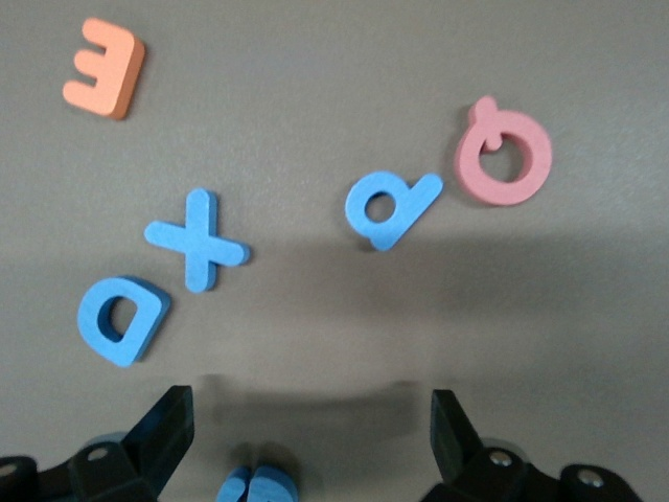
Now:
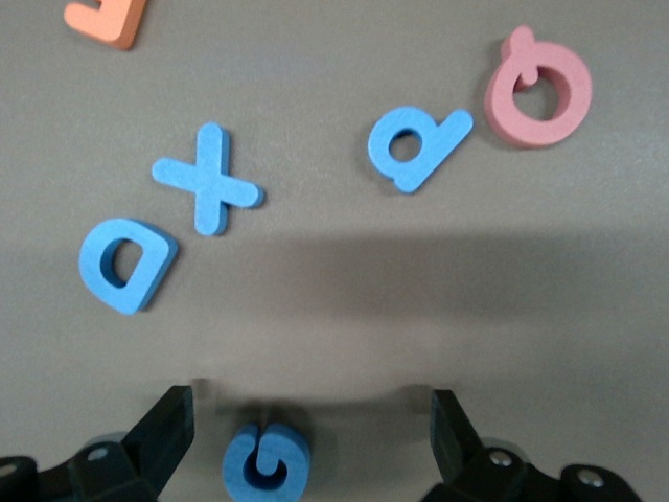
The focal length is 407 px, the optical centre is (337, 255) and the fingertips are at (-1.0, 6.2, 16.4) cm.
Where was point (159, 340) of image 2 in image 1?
[154, 388]
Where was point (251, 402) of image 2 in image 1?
[241, 446]
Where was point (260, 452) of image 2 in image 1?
[250, 494]
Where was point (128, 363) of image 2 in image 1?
[124, 411]
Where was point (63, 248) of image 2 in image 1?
[62, 305]
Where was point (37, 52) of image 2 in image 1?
[37, 124]
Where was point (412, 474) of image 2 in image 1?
out of view
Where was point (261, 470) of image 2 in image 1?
out of view
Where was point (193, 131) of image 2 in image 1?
[183, 195]
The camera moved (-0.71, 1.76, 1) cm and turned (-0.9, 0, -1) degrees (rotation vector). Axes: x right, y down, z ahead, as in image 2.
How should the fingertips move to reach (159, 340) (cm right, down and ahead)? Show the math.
Same point in image 1: (154, 388)
Lens distortion: small
With the camera's turn undone = (154, 388) rotated by (0.9, 0, 1) degrees = (153, 378)
Shift in y = 378 − 340 = 38 px
Pixels from centre = 378 − 255 = 123 px
Depth = (focal length × move down − pixels from centre × move ahead) ÷ shift = (407 × 1.76 − 123 × 1) ÷ 38 = (716.32 − 123) ÷ 38 = 593.32 ÷ 38 = 15.6 cm
Right of the camera = (x − centre x) × depth ÷ focal length = (159 − 337) × 15.6 ÷ 407 = -6.8 cm
Down from the camera = (y − centre y) × depth ÷ focal length = (340 − 255) × 15.6 ÷ 407 = 3.3 cm
From the fingertips = (right, down, depth) − fingertips = (-6.8, 3.3, 15.6) − (-1.0, 6.2, 16.4) = (-5.8, -2.9, -0.8) cm
If I closed now, would that point be between the fingertips? no
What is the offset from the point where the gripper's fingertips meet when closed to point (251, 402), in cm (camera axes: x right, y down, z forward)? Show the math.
Same point in image 1: (241, 446)
Lens distortion: small
With the camera's turn undone = (241, 446) rotated by (0.9, 0, 1) degrees = (238, 437)
Shift in y = 437 − 402 = 35 px
Pixels from centre = 437 − 255 = 182 px
Depth = (focal length × move down − pixels from centre × move ahead) ÷ shift = (407 × 1.76 − 182 × 1) ÷ 35 = (716.32 − 182) ÷ 35 = 534.32 ÷ 35 = 15.3 cm
Right of the camera = (x − centre x) × depth ÷ focal length = (251 − 337) × 15.3 ÷ 407 = -3.2 cm
Down from the camera = (y − centre y) × depth ÷ focal length = (402 − 255) × 15.3 ÷ 407 = 5.5 cm
From the fingertips = (right, down, depth) − fingertips = (-3.2, 5.5, 15.3) − (-1.0, 6.2, 16.4) = (-2.2, -0.7, -1.1) cm
If I closed now, would that point be between the fingertips? maybe
